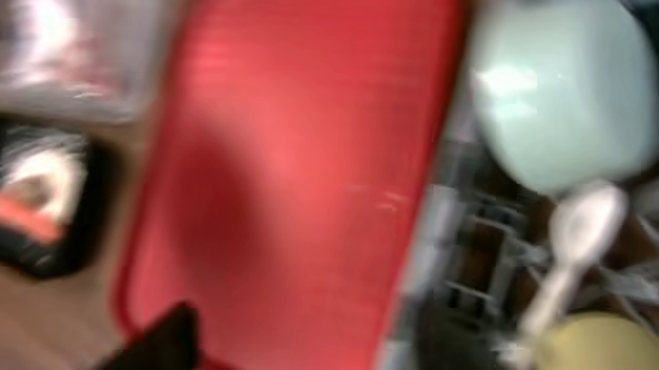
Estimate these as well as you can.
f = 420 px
Query: distance from camera to the red tray located at (316, 51)?
[1] 73cm
[2] 42cm
Result: 2
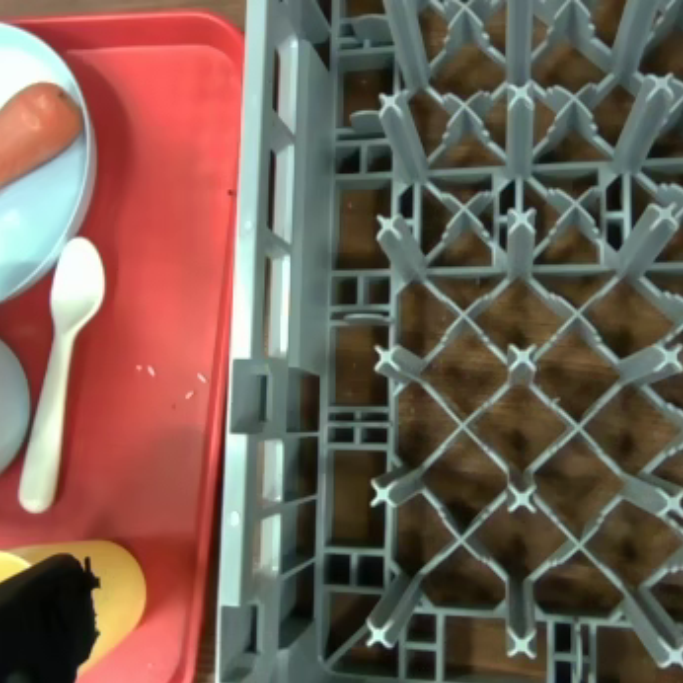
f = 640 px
Query: distance from camera to the orange carrot located at (32, 129)?
[1] 36cm
[2] 25cm
Result: 1
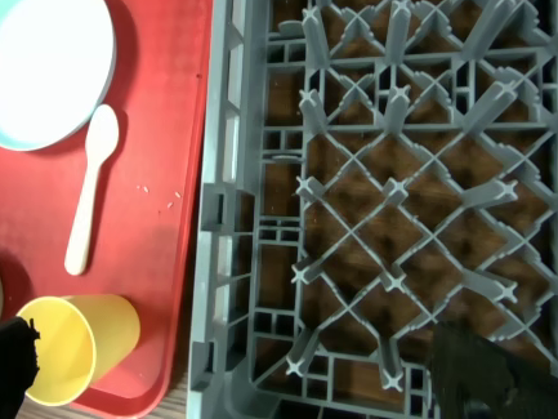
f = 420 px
Query: distance from camera to the red tray located at (7, 194)?
[1] 107cm
[2] 43cm
[3] 68cm
Result: 2
